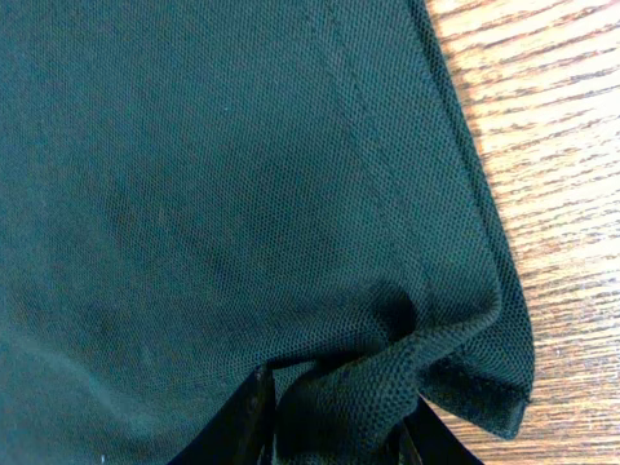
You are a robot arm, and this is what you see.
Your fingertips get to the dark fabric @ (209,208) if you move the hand 3.2 cm to the left, 3.2 cm up and 2.8 cm forward.
